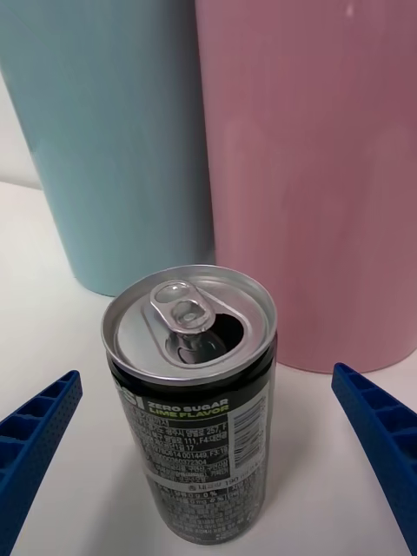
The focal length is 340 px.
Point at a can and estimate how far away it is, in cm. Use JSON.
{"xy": [195, 373], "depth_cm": 8.5}
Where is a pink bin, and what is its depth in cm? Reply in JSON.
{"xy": [312, 140], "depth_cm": 13.6}
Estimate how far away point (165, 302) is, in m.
0.11
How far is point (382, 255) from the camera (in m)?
0.16
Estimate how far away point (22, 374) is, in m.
0.22
